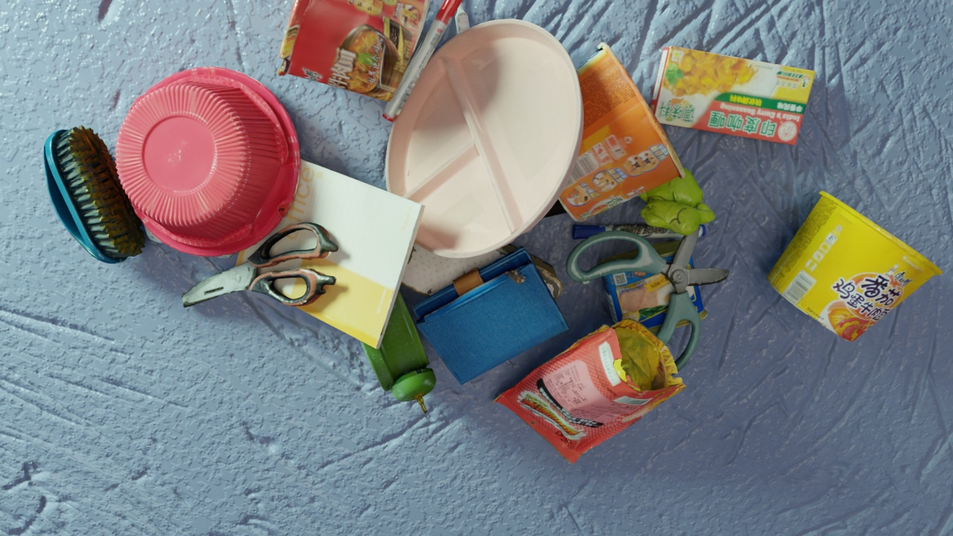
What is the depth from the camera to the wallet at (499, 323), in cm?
69.7
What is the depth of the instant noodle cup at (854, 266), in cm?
71.7
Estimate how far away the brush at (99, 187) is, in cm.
70.3
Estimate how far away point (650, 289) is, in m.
0.72
